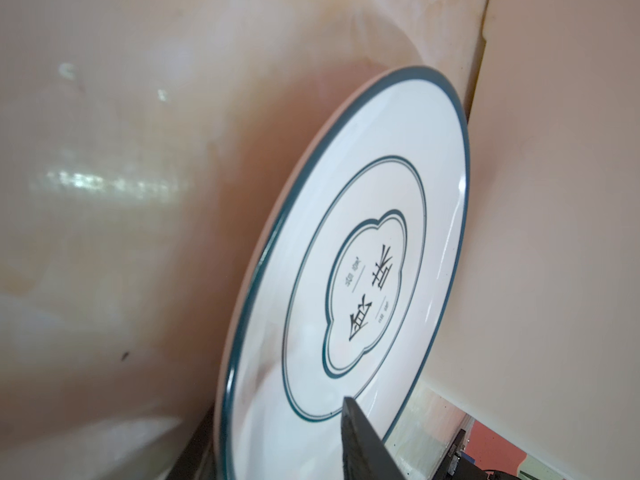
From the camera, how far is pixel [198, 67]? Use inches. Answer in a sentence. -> Relative to the camera, pixel [198, 67] sits at a depth of 2.3 inches.
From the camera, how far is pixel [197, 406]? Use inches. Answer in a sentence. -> Relative to the camera, pixel [197, 406] sits at a depth of 3.3 inches.
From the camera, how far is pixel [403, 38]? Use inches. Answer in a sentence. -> Relative to the camera, pixel [403, 38] sits at a depth of 4.9 inches.
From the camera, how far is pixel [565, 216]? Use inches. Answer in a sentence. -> Relative to the camera, pixel [565, 216] sits at a depth of 7.0 inches.
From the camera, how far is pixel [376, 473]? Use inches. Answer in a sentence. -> Relative to the camera, pixel [376, 473] sits at a depth of 2.5 inches.
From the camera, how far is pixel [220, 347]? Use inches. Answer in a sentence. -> Relative to the camera, pixel [220, 347] sits at a depth of 3.3 inches.
